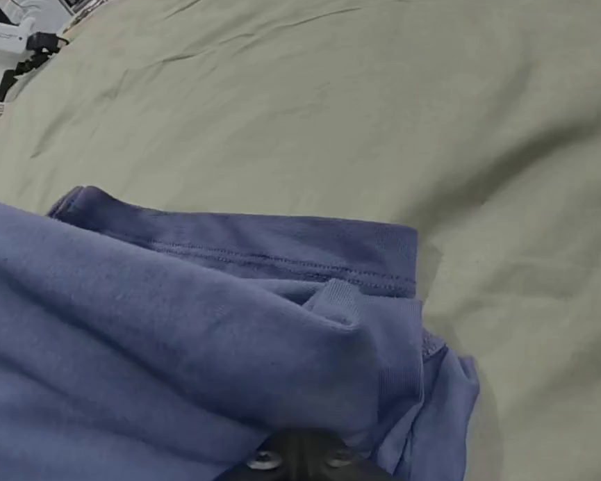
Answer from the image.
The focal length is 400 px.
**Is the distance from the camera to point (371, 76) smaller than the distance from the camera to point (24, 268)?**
no

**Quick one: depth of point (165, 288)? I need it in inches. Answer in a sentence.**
Point (165, 288) sits about 4.6in away.

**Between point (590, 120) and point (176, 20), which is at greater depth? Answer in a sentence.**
That would be point (176, 20).

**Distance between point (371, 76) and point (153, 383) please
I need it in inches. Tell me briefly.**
Around 6.3in.

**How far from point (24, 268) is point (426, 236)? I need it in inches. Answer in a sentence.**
The distance is about 5.7in.

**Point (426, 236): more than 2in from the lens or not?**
yes

